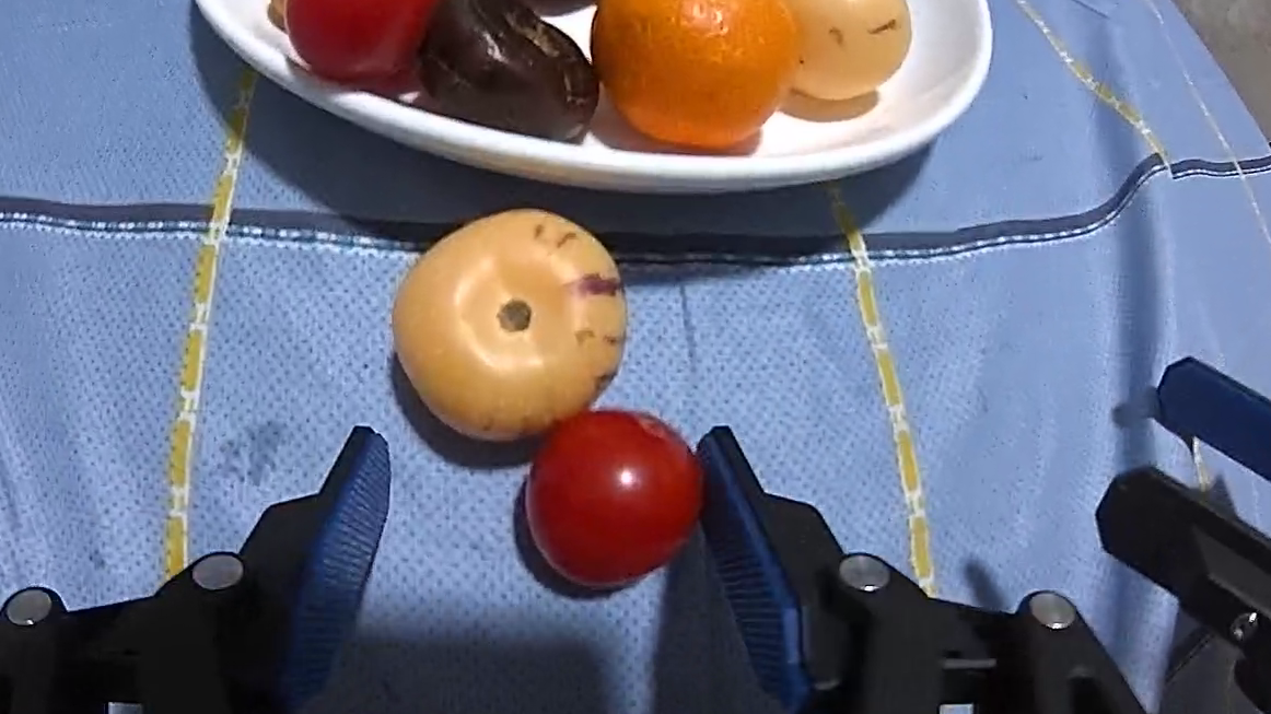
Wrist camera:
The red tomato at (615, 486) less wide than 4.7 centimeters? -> yes
